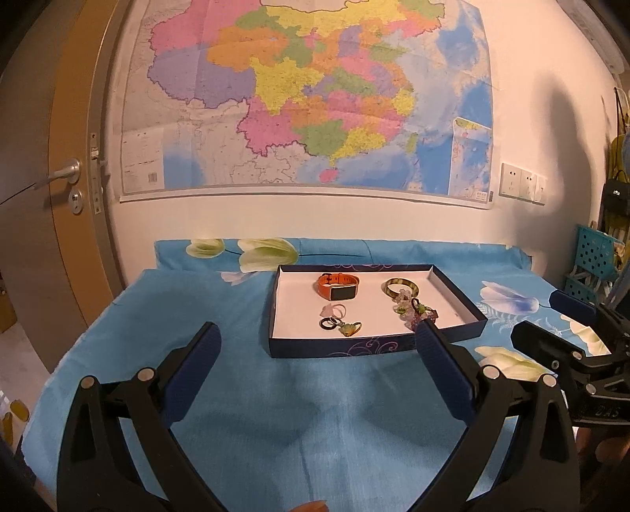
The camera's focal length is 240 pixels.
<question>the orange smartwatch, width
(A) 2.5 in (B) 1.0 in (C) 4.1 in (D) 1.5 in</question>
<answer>(A) 2.5 in</answer>
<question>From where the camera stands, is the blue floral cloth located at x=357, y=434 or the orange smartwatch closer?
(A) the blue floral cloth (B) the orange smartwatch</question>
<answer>(A) the blue floral cloth</answer>
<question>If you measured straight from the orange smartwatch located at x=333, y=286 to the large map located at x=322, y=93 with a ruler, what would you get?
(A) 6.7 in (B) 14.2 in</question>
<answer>(B) 14.2 in</answer>
